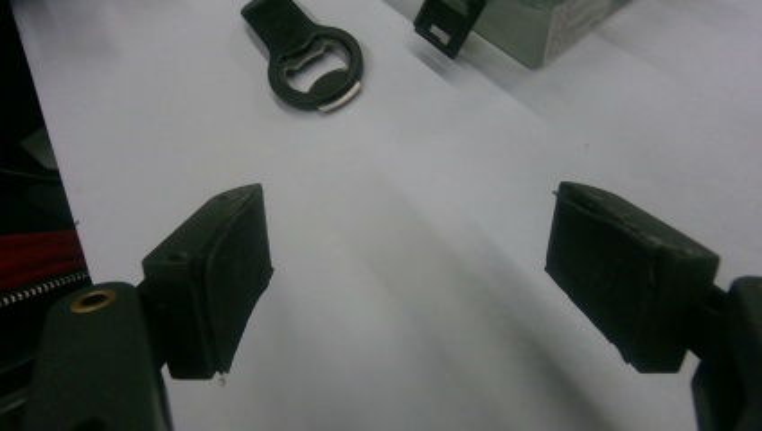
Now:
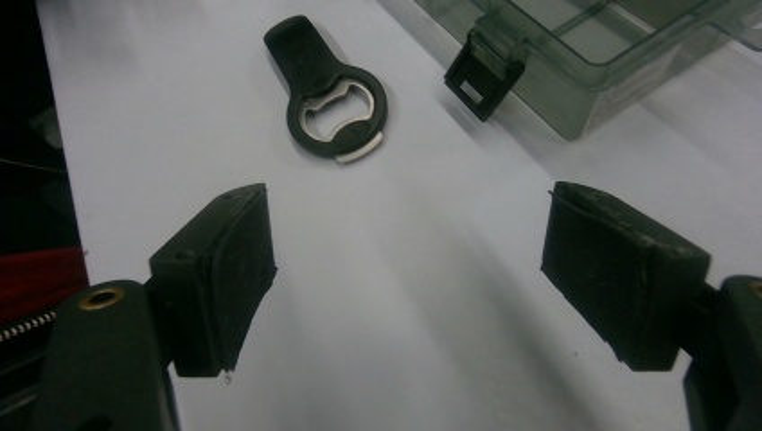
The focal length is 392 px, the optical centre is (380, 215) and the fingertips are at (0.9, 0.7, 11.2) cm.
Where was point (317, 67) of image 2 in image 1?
[294, 30]
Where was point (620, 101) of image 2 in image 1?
[575, 26]
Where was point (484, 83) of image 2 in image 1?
[450, 22]
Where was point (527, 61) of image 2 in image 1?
out of view
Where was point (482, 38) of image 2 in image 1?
out of view
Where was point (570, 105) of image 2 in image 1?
[528, 33]
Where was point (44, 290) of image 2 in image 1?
[37, 263]
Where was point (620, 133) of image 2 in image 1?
[581, 60]
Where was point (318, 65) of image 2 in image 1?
[295, 28]
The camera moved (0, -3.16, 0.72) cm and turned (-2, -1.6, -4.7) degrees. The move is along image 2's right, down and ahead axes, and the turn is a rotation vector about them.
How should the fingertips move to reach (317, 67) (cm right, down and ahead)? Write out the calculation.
Same point in image 1: (294, 30)
Lens distortion: small
Without the rotation = (294, 30) rotated by (2, 1.6, 4.7) degrees = (320, 8)
Shift in y = 8 - 67 = -59 px
Pixels from centre = 8 - 215 = -207 px
Depth = (focal length × move down - pixels from centre × move ahead) / shift = (392 × (-3.16) - (-207) × 0.72) / (-59) = (-1238.72 - (-149.04)) / (-59) = -1089.68 / (-59) = 18.5 cm
Right of the camera = (x - centre x) × depth / focal length = (317 - 380) × 18.5 / 392 = -3.0 cm
Down from the camera = (y - centre y) × depth / focal length = (67 - 215) × 18.5 / 392 = -7.0 cm
Offset = (right, down, depth) - fingertips = (-3.0, -7.0, 18.5) - (0.9, 0.7, 11.2) = (-3.9, -7.7, 7.3) cm
Between the fingers? no
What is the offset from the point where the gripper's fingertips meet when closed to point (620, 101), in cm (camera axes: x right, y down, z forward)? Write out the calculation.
Same point in image 1: (575, 26)
Lens distortion: small
Without the rotation = (575, 26) rotated by (2, 1.6, 4.7) degrees = (608, 24)
Shift in y = 24 - 101 = -77 px
Pixels from centre = 24 - 215 = -191 px
Depth = (focal length × move down - pixels from centre × move ahead) / shift = (392 × (-3.16) - (-191) × 0.72) / (-77) = (-1238.72 - (-137.52)) / (-77) = -1101.2 / (-77) = 14.3 cm
Right of the camera ≈ 8.9 cm
Down from the camera ≈ -4.2 cm
Offset = (right, down, depth) - fingertips = (8.9, -4.2, 14.3) - (0.9, 0.7, 11.2) = (8.0, -4.9, 3.1) cm
Between the fingers? no
